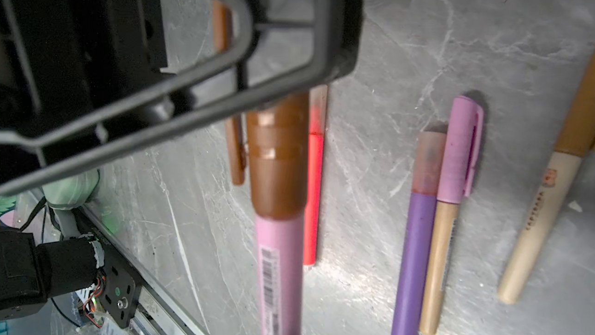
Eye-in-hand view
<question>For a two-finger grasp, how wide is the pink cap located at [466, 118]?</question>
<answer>0.7 inches.</answer>
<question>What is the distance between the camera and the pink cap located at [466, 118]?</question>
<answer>7.0 inches.</answer>
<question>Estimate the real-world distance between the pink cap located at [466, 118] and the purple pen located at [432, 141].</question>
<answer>0.8 inches.</answer>
